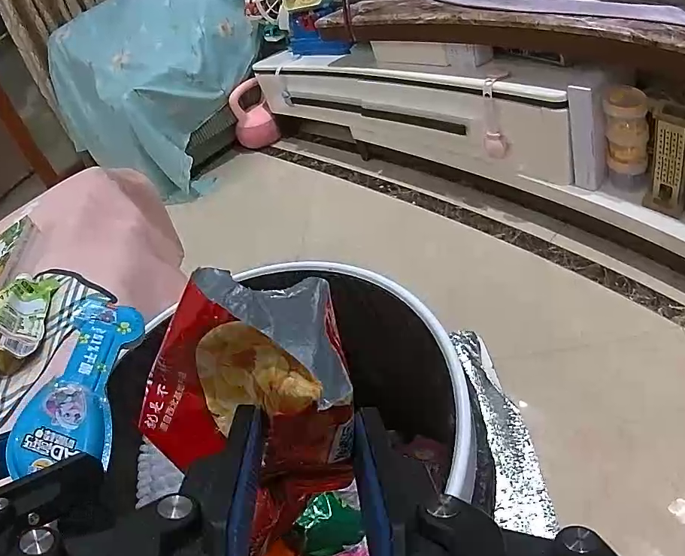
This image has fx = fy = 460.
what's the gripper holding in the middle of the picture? a torn red snack bag
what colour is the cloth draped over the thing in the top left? it's light blue.
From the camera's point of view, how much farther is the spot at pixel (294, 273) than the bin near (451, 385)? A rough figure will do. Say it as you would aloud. seventy-six millimetres
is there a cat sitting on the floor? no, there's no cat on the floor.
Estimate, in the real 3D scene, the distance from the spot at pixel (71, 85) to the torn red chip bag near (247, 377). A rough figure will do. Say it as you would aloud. two thousand one hundred thirteen millimetres
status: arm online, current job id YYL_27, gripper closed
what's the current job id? YYL_27
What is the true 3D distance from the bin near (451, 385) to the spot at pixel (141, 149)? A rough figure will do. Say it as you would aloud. one thousand five hundred sixty-one millimetres
